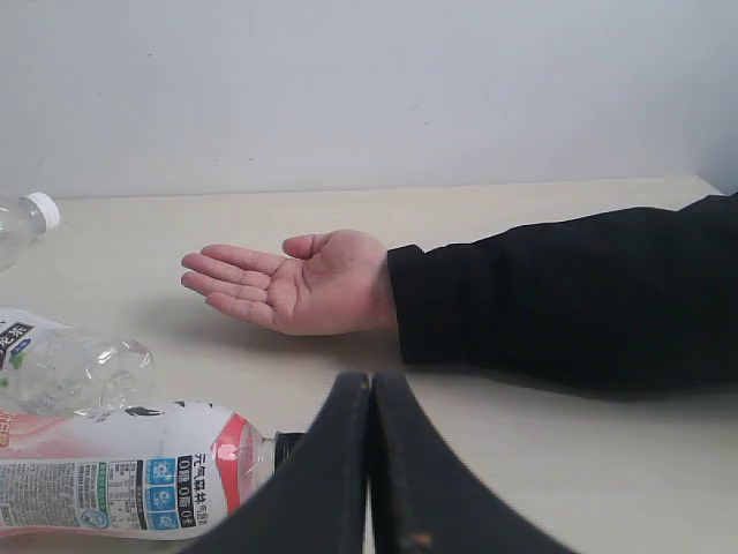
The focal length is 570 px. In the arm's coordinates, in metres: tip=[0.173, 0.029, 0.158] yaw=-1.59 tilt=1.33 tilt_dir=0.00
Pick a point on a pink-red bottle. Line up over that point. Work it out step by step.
Pink-red bottle: pixel (115, 473)
Where the gripper would land: below the picture
Error right in the picture ≈ -0.114 m
Error up in the picture ≈ 0.072 m
Picture right, in the arm's axes = (cos(yaw), sin(yaw)) = (cos(-1.59), sin(-1.59)) = (-0.019, -1.000)
Picture up, in the arm's axes = (-sin(yaw), cos(yaw)) = (1.000, -0.019)
Move = error right · picture right + error up · picture up = -0.114 · (-0.019, -1.000) + 0.072 · (1.000, -0.019) = (0.074, 0.113) m
New position = tip + move = (0.173, 0.029) + (0.074, 0.113) = (0.247, 0.142) m
Length of the move = √(0.074² + 0.113²) = 0.135 m
Lined up to begin with (within 0.02 m)? 0.135 ≥ 0.02, so no
